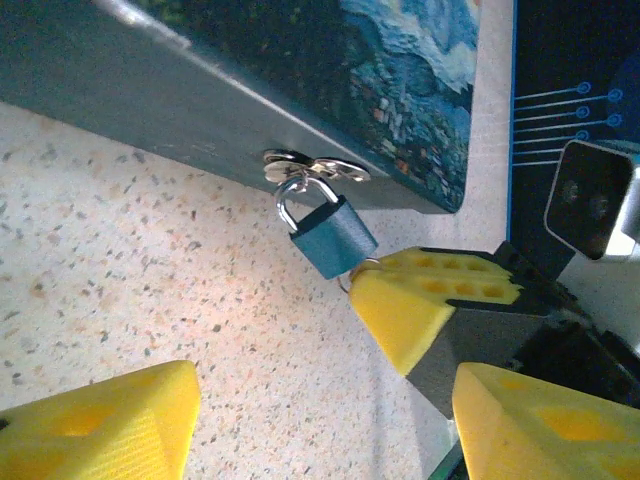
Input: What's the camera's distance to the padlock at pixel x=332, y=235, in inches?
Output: Its depth is about 5.3 inches.
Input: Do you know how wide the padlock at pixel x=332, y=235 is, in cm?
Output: About 2.3 centimetres.
